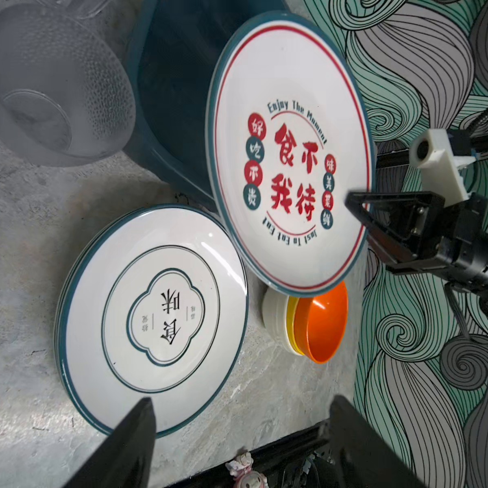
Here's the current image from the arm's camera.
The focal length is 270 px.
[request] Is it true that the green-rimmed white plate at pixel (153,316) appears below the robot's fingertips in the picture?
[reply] No.
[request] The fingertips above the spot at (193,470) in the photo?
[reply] Yes.
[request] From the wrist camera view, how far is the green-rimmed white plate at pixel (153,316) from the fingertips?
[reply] 0.189 meters, roughly.
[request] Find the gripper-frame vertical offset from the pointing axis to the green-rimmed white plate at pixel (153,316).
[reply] Go 0.083 meters down.
